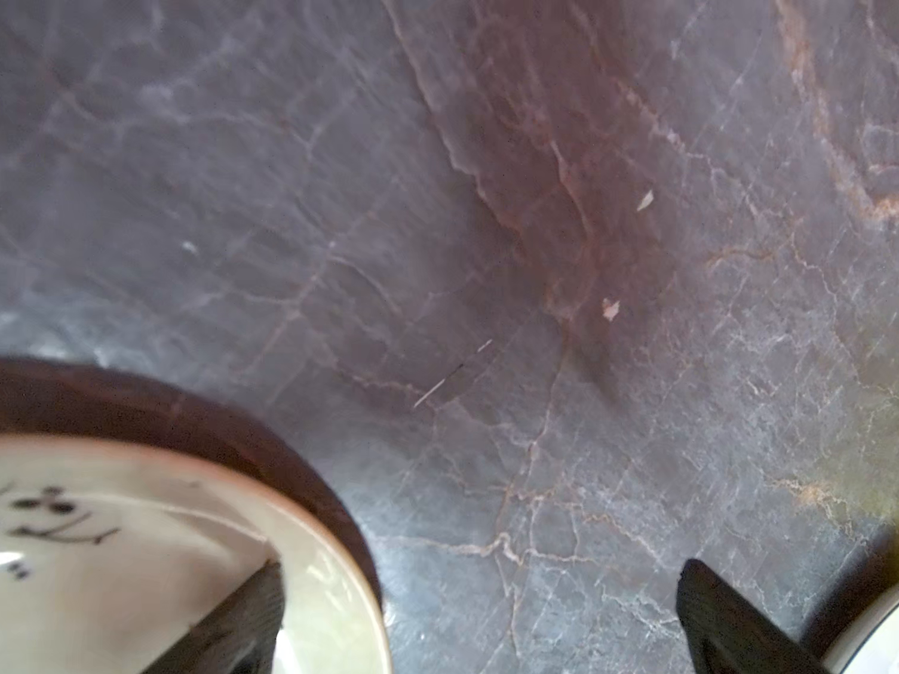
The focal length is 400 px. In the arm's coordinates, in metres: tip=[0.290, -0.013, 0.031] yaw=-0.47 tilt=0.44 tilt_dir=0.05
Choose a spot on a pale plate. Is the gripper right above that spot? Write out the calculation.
Pale plate: pixel (97, 588)
Spot straight below the gripper: (452, 525)
Offset right in the picture ≈ -0.077 m
Offset up in the picture ≈ 0.009 m (as if seen from straight overhead; perspective puts the point's pixel below the landing spot)
Picture right, in the arm's axes = (cos(yaw), sin(yaw)) = (cos(-0.47), sin(-0.47)) = (0.892, -0.453)
Picture up, in the arm's axes = (-sin(yaw), cos(yaw)) = (0.453, 0.892)
Move = offset right * picture right + offset up * picture up = -0.077 * (0.892, -0.453) + 0.009 * (0.453, 0.892) = (-0.065, 0.043) m
Goal = tip + move = (0.290, -0.013) + (-0.065, 0.043) = (0.225, 0.030) m
Distance to move = sqrt((-0.065)^2 + 0.043^2) = 0.078 m
Lined up (within 0.02 m)? 0.078 >= 0.02, so no
